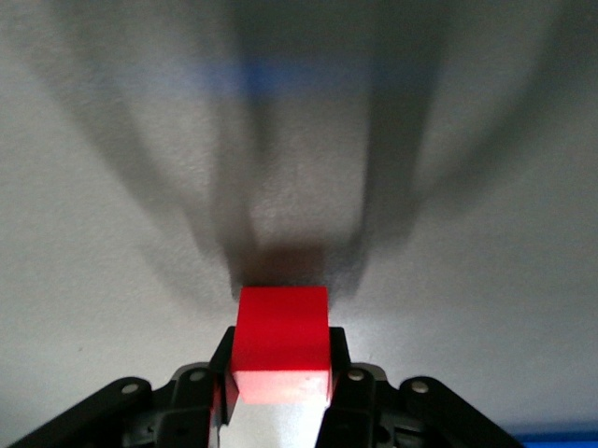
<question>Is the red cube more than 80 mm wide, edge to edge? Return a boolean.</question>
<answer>false</answer>
